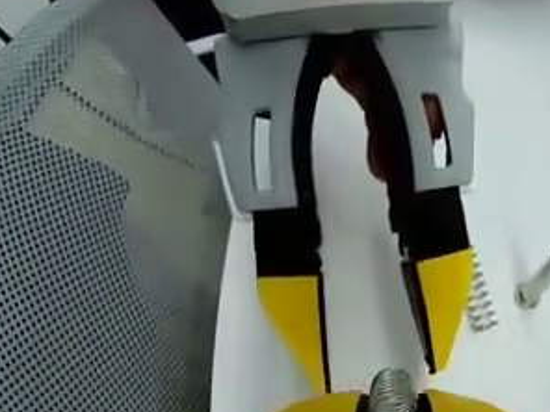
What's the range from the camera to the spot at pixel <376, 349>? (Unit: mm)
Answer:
198 mm
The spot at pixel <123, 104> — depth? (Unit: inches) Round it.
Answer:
9 in
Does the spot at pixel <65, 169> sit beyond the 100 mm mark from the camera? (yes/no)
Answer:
yes
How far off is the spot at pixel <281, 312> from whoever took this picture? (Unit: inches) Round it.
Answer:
5 in
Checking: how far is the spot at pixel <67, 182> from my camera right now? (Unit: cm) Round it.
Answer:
20 cm
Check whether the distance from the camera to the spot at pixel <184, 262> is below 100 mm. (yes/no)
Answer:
no
